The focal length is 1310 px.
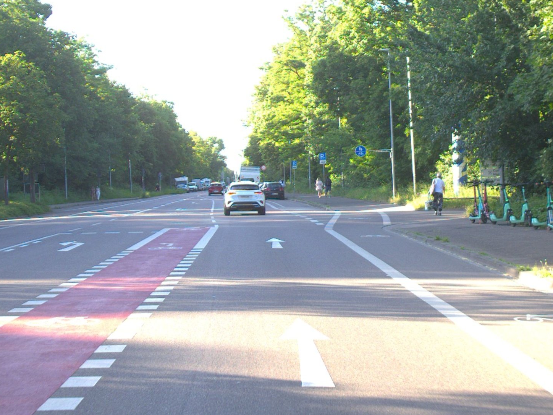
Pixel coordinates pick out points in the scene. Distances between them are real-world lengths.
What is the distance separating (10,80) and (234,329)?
198 ft

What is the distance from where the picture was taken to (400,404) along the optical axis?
8991 mm

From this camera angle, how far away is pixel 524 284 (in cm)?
1932

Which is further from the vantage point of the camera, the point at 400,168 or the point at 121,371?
the point at 400,168

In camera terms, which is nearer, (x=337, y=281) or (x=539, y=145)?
(x=337, y=281)

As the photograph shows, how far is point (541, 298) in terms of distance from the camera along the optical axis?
676 inches

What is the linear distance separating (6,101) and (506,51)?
38.6 metres

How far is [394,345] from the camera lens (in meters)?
12.3

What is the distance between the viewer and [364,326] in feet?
45.2

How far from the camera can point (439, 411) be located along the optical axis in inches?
345

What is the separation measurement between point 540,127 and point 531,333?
26.7m

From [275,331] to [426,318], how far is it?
7.23 ft

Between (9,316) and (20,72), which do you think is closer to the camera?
(9,316)

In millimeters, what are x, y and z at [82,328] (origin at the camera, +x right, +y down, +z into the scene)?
(-2015, 1251, 13612)

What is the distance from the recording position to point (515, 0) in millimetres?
39413

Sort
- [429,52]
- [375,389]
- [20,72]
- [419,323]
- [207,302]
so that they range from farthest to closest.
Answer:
[20,72], [429,52], [207,302], [419,323], [375,389]

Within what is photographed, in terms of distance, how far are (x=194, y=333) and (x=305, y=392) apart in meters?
3.78

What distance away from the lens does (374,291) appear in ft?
59.4

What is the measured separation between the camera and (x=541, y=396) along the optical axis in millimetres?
9465

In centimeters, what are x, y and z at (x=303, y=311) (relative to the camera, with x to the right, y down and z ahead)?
(32, 121, 1527)

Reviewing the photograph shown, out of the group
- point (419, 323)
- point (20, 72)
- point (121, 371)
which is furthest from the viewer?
point (20, 72)

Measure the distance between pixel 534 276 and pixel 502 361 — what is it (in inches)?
360

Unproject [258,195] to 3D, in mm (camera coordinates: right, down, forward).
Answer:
(-773, -514, 57184)
